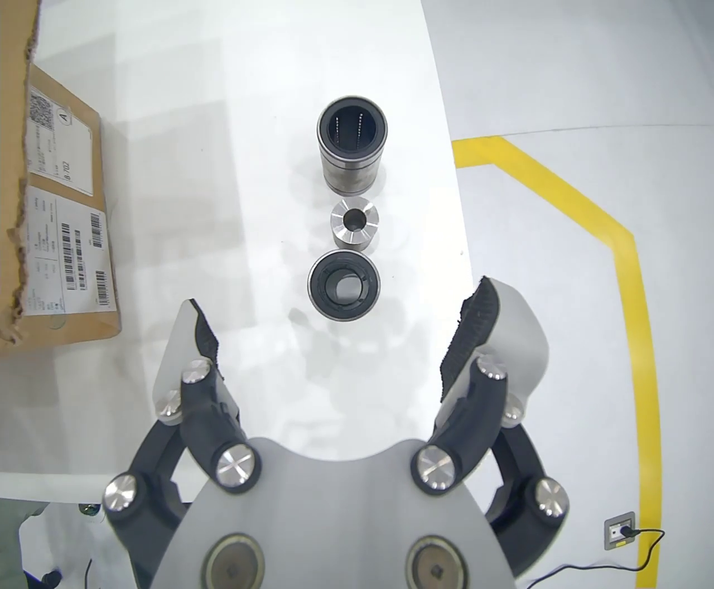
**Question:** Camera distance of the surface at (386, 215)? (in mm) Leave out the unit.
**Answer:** 255

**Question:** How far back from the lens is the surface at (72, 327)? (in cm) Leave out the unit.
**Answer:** 20.2

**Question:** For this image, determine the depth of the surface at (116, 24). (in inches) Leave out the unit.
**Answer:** 10.5

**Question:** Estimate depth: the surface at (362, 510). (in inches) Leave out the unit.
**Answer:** 2.0

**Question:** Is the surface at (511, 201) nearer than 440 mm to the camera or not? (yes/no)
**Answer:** no

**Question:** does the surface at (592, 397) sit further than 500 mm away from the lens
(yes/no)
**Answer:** yes

